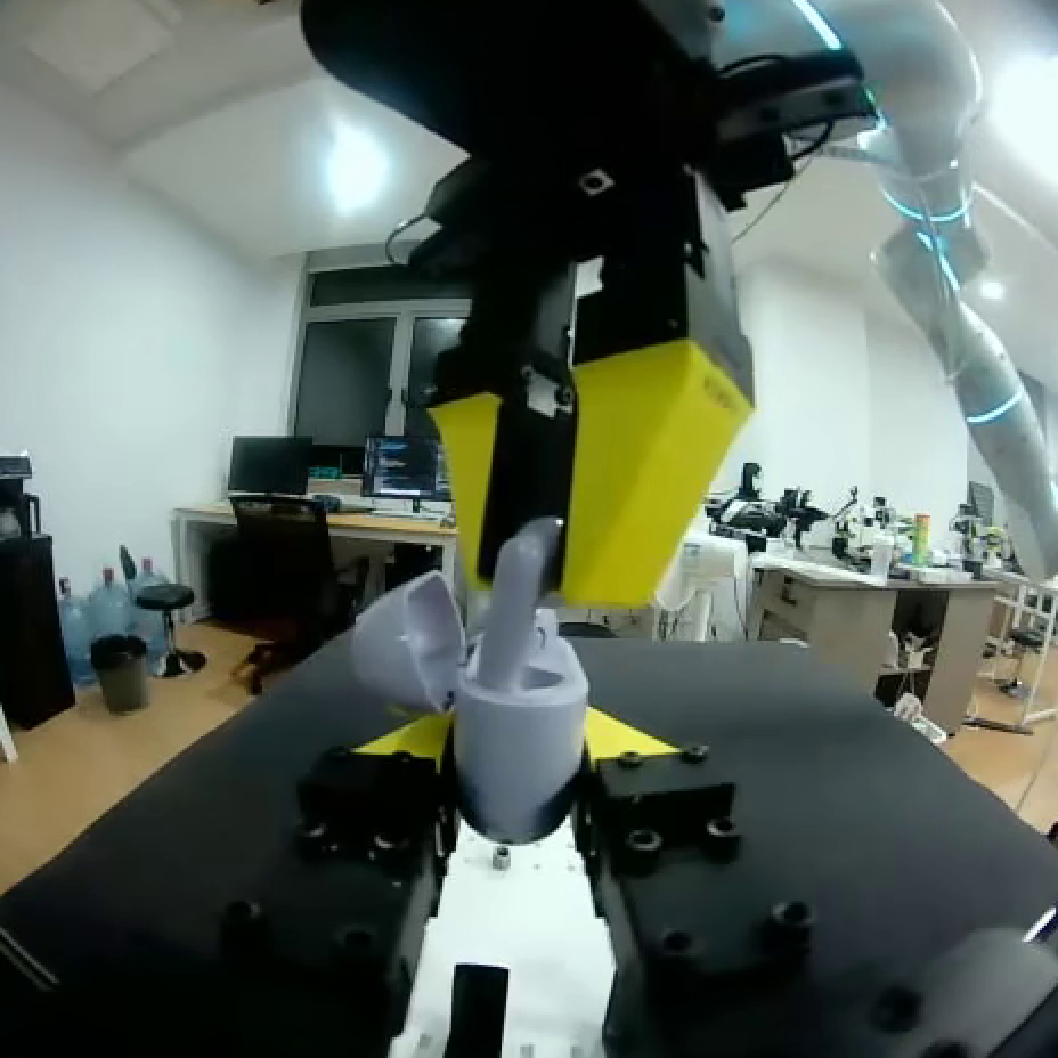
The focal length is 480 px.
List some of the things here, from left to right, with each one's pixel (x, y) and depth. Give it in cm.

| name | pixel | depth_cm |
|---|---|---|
| blue water jug | [110, 609] | 155.0 |
| black trash bin | [119, 662] | 132.2 |
| blue water jug | [151, 628] | 176.3 |
| black round stool | [165, 598] | 170.5 |
| wooden desk | [190, 523] | 237.4 |
| black computer monitor | [274, 466] | 254.4 |
| black office chair | [293, 596] | 178.7 |
| black computer monitor | [411, 468] | 250.7 |
| wooden desk | [847, 623] | 130.3 |

